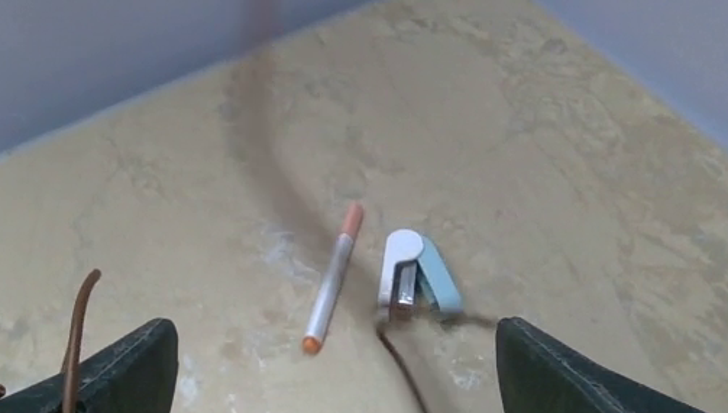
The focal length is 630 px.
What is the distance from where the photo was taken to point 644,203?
1.578ft

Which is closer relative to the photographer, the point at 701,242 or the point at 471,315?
the point at 471,315

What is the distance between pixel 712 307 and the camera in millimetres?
422

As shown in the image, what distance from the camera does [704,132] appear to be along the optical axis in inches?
20.62

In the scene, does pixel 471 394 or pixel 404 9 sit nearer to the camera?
pixel 471 394

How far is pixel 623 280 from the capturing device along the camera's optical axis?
0.44 m

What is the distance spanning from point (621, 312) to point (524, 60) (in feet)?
0.87

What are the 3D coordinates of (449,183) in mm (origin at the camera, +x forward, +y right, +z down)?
(503, 67, -17)

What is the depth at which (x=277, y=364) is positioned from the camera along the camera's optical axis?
411 mm

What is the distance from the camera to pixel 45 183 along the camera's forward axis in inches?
20.68

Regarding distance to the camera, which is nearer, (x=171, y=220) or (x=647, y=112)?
(x=171, y=220)

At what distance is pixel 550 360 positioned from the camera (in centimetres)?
11.2

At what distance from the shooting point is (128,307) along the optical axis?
1.457 feet

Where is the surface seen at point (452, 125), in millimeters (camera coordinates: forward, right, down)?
(542, 74, -67)

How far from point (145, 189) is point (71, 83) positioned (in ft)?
0.52

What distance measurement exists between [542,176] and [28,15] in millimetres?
444

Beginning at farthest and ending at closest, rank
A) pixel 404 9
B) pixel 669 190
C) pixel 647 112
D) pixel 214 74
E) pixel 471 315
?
pixel 404 9 > pixel 214 74 > pixel 647 112 > pixel 669 190 > pixel 471 315

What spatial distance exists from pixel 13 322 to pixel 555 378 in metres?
0.44

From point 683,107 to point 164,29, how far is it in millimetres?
469

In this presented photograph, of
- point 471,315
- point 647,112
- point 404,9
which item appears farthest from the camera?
point 404,9

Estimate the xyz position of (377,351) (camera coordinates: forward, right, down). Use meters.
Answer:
(0.414, 0.008, 0.097)

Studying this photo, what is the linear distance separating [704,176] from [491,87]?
186 millimetres

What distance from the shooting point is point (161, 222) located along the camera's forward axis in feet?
1.61
